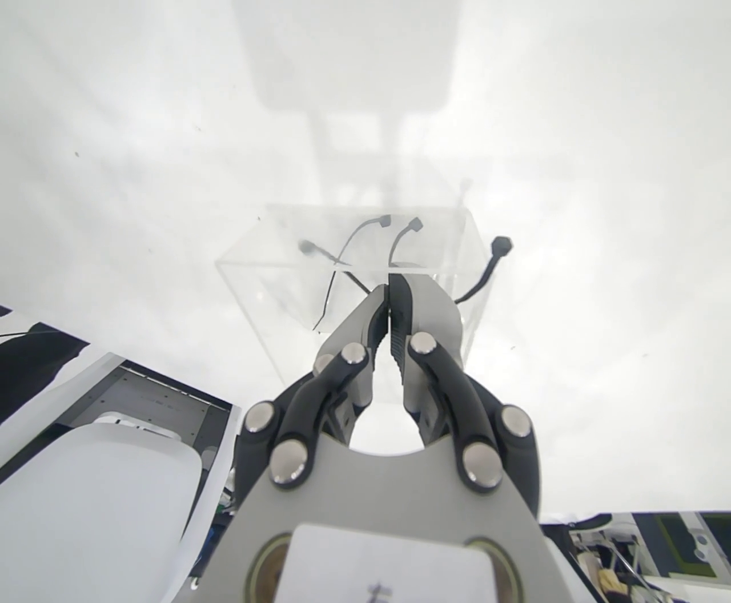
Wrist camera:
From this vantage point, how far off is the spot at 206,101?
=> About 0.094 metres.
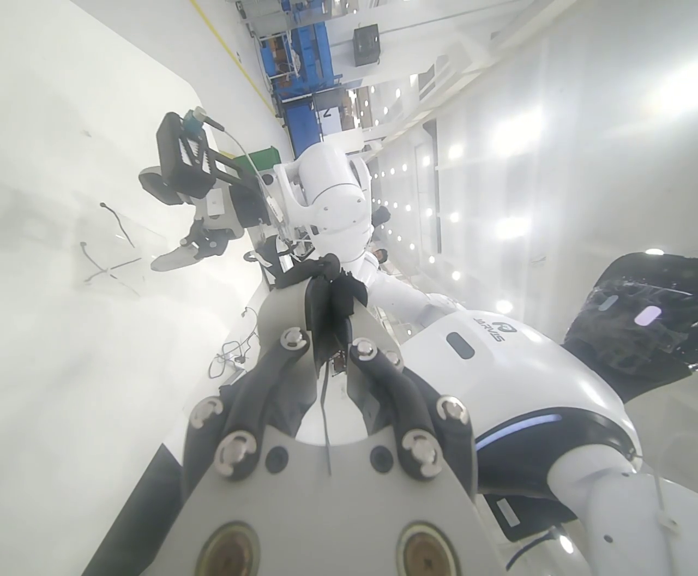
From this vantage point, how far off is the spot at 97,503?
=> About 0.261 metres.
